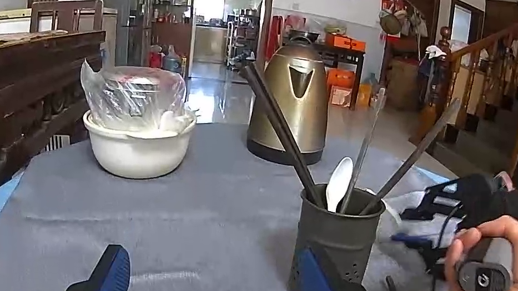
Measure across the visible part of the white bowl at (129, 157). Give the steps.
Physical size ≈ 14.9 cm
Edge pixels: (90, 143), (186, 151)
Apparent size = √((186 − 90)² + (151 − 143)²) = 96 px
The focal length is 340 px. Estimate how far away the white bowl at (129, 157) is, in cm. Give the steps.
Distance = focal length × physical size ÷ apparent size = 340 × 14.9 ÷ 96 = 52.8 cm
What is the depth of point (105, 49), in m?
2.247
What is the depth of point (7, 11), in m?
1.390
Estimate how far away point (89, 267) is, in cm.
31.9
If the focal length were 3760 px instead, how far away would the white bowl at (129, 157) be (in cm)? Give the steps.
Distance = focal length × physical size ÷ apparent size = 3760 × 14.9 ÷ 96 = 583.6 cm
